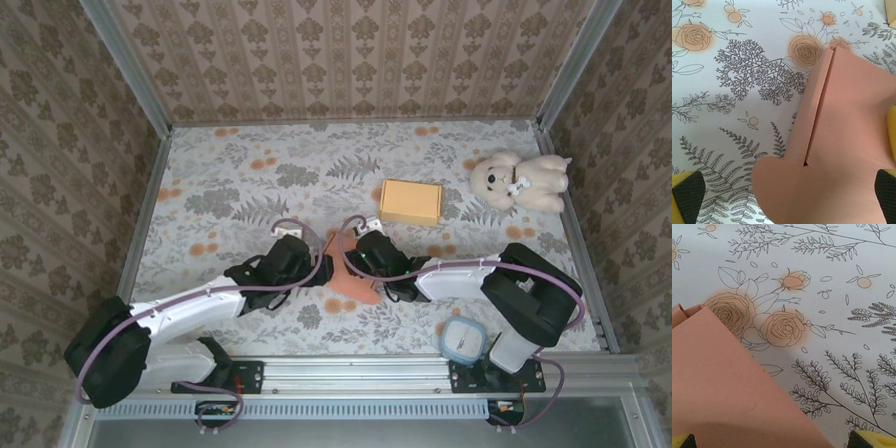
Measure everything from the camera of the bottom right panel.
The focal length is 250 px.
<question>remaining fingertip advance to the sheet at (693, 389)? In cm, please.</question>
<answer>1.9 cm.</answer>
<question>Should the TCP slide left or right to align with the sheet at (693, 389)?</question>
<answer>Left.</answer>
